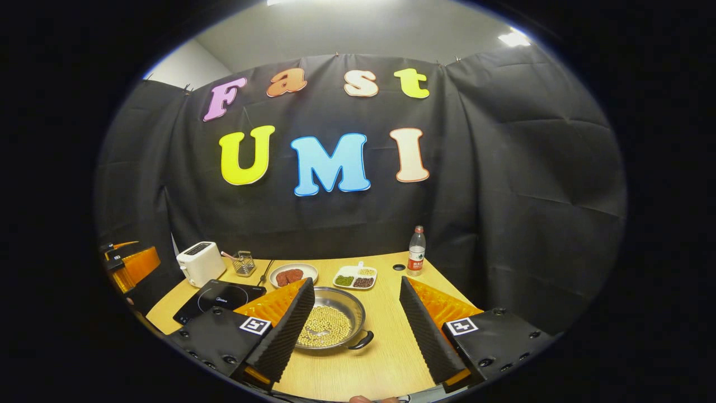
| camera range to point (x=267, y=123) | 69.6 cm |
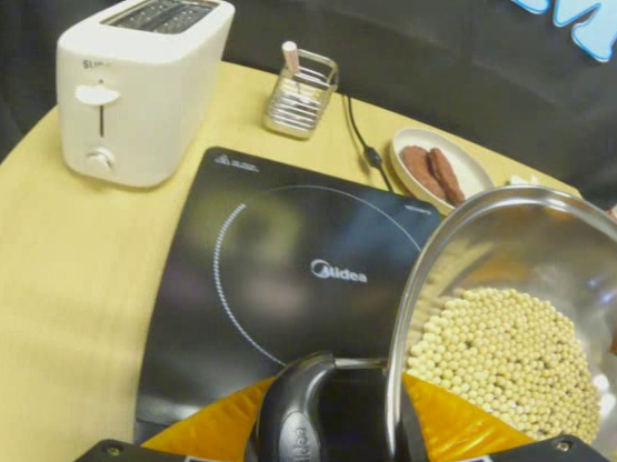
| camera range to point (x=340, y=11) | 49.8 cm |
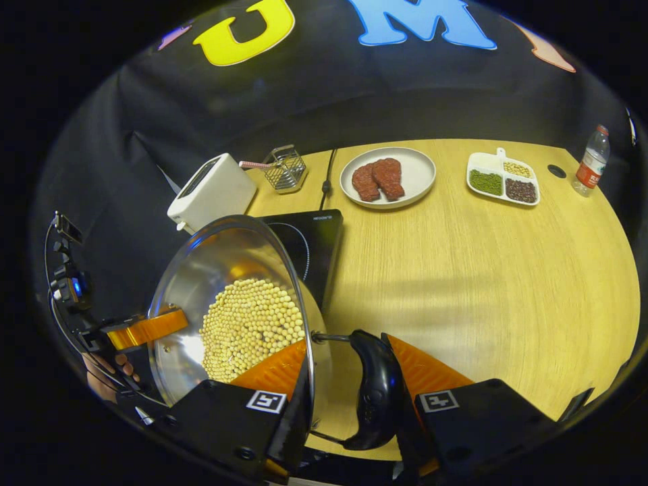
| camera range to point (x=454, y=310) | 23.7 cm |
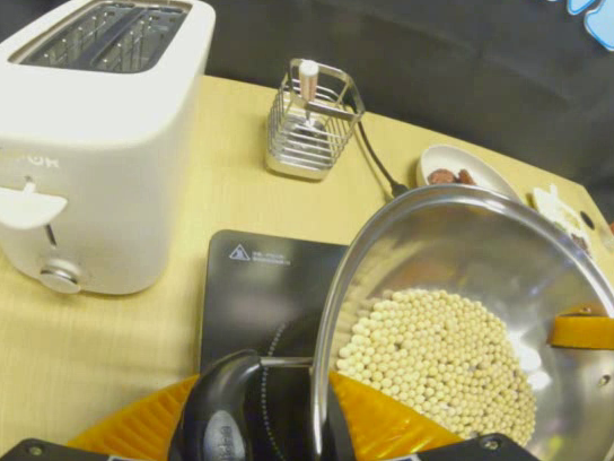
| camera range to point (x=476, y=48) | 47.6 cm |
